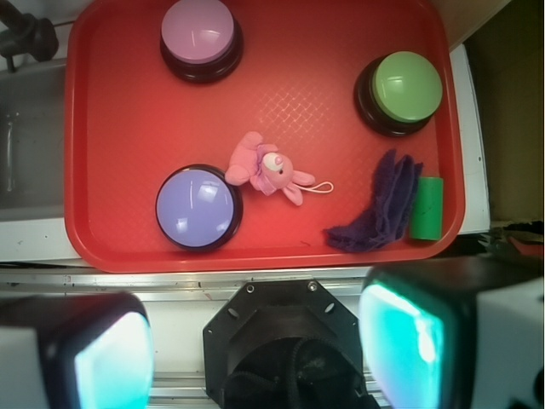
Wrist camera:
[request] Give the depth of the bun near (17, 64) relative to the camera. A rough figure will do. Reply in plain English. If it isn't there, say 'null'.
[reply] null
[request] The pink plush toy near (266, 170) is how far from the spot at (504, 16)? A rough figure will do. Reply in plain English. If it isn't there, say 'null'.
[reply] The pink plush toy near (266, 170) lies at a distance from the spot at (504, 16) of about 306 mm.
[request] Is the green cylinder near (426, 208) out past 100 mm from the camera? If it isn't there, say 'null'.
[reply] Yes.
